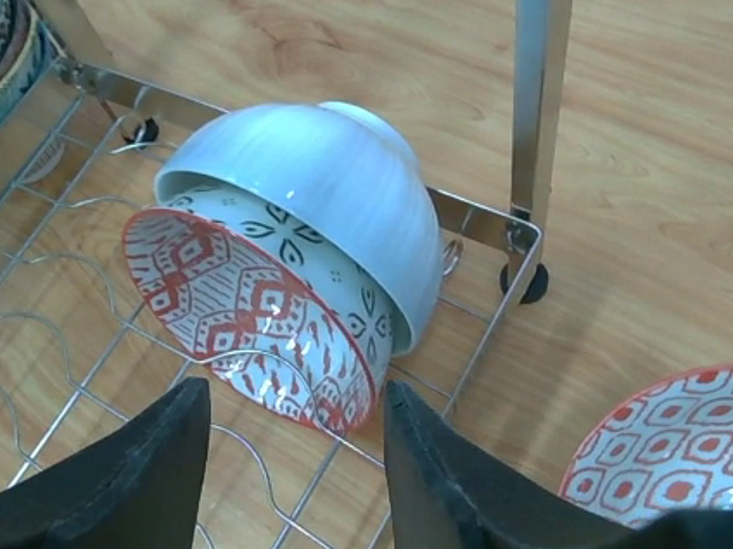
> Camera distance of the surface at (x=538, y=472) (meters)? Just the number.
0.303
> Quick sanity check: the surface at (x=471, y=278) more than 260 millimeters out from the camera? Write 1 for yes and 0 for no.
1
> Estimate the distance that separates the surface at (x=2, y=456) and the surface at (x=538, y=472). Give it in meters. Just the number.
0.277
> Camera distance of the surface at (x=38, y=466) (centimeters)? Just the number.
33.1
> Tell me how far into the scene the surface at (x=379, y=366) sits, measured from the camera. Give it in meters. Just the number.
0.232
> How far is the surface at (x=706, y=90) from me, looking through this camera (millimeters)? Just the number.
381
